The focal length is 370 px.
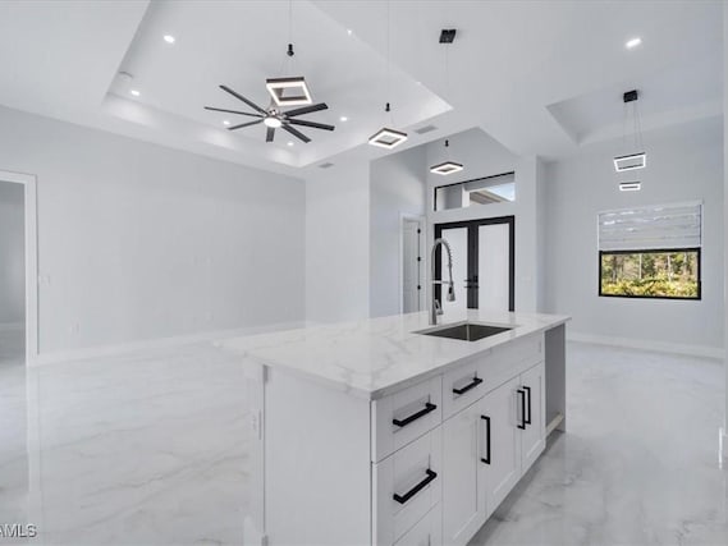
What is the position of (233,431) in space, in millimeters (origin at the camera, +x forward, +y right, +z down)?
(2725, -982, 1191)

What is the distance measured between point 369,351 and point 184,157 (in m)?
5.79

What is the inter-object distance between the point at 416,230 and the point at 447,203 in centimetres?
85

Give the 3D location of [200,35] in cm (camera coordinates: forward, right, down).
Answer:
(356, -161, -234)

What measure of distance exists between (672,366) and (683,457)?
2.91 metres

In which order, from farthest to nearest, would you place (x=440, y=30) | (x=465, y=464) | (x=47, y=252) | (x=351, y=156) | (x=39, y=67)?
(x=351, y=156) → (x=47, y=252) → (x=39, y=67) → (x=440, y=30) → (x=465, y=464)

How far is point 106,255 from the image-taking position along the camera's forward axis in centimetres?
518

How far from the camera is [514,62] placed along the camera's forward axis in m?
3.48

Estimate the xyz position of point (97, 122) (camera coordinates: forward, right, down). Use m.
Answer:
(4.86, -3.59, -2.04)

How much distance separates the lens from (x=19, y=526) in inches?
67.7

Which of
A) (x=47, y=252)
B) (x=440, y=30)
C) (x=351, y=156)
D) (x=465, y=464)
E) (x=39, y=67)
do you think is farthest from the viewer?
(x=351, y=156)

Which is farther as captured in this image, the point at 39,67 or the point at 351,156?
the point at 351,156

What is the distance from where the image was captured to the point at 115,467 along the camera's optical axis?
2233 mm

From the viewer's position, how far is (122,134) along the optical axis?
531 centimetres

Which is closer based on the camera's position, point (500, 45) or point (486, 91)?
point (500, 45)

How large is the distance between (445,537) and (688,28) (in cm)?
406

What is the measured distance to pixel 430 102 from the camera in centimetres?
482

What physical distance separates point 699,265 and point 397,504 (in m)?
6.33

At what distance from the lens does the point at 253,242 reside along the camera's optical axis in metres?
6.94

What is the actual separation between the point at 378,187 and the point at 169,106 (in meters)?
3.54

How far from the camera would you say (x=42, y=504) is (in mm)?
1871

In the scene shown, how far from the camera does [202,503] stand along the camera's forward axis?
6.26ft

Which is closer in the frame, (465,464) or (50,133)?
(465,464)
